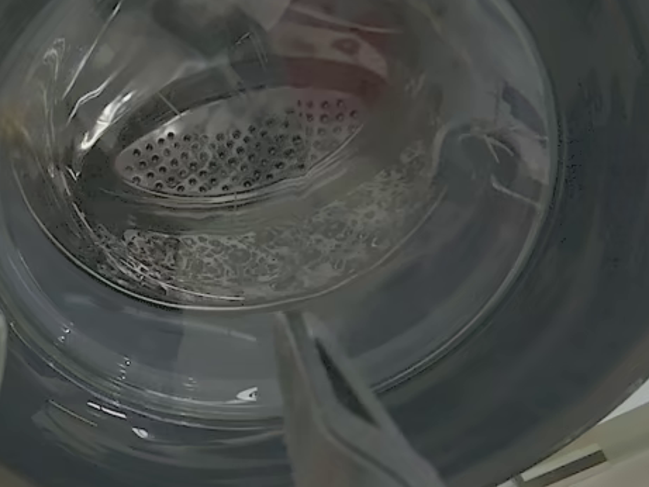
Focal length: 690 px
Find the real distance, not the image one, between point <389, 6> and point <272, 109>. Answer in a sentence. -> It's about 3.1 inches.
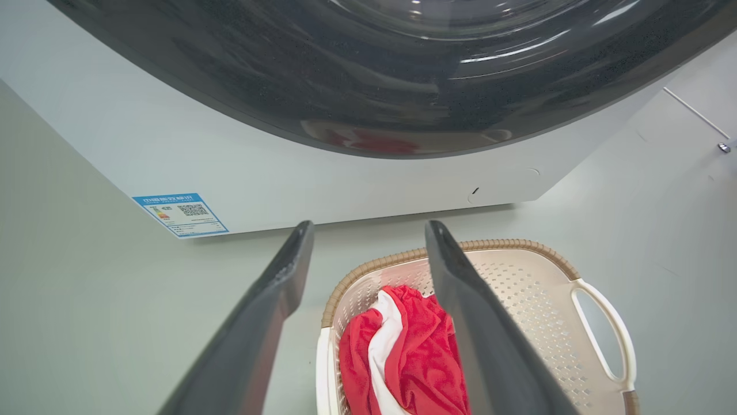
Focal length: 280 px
Find the real distance, not the image one, between point <250, 40> and the blue label @ <182, 214>. Answer in a sentence. -> It's about 11.3 inches.
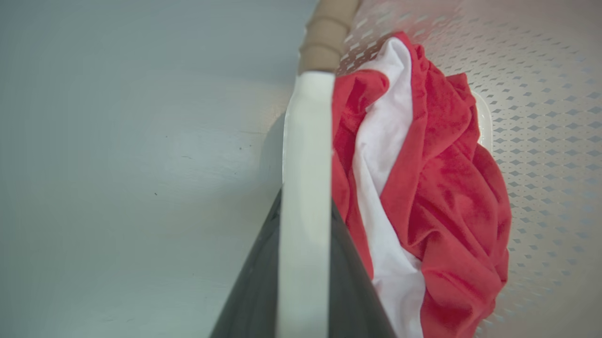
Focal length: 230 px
Find the real distance, not the image one, between point <435, 241> and point <416, 96>. Answer in a sentence. -> It's about 3.7 inches.
